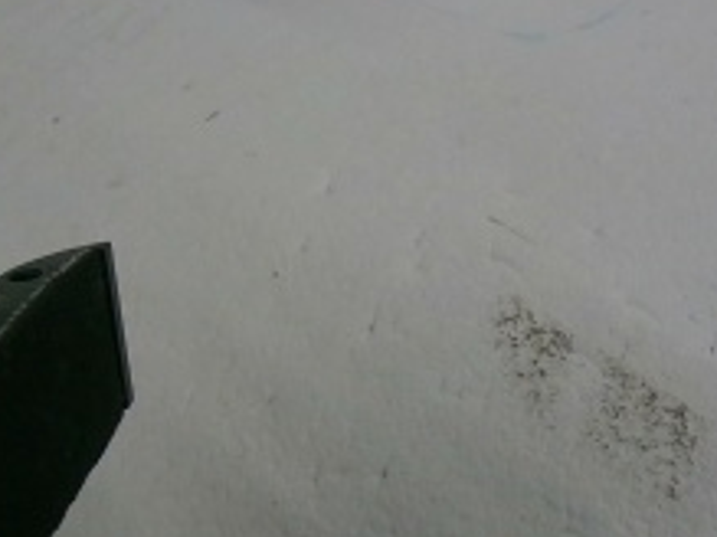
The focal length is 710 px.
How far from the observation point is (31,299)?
75 millimetres

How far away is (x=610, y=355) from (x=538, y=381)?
18 millimetres

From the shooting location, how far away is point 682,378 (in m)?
0.154

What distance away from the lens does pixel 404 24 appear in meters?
0.220

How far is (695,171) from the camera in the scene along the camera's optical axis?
0.606 ft

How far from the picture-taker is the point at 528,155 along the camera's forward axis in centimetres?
19.0

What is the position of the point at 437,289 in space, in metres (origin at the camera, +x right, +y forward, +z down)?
(0.019, 0.168, 0.005)

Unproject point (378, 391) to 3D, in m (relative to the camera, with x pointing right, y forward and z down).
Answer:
(0.004, 0.155, 0.026)

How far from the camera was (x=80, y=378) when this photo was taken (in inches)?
3.30

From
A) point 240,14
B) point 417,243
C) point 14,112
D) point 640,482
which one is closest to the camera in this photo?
point 640,482

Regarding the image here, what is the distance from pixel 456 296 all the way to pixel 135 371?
0.074m

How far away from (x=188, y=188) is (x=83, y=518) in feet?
0.273

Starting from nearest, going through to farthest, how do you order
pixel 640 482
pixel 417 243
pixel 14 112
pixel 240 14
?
1. pixel 640 482
2. pixel 417 243
3. pixel 14 112
4. pixel 240 14

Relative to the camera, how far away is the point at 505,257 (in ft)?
0.566

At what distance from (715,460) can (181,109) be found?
0.525ft

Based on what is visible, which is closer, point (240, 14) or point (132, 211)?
point (132, 211)

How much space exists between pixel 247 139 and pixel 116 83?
46 millimetres

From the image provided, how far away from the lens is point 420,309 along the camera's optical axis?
0.166 meters

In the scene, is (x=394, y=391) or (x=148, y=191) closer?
(x=394, y=391)

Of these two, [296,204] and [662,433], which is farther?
[296,204]

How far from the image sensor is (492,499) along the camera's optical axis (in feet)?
0.468

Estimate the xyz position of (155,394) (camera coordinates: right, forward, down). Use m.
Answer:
(-0.044, 0.157, 0.027)

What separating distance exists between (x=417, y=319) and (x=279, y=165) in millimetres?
58
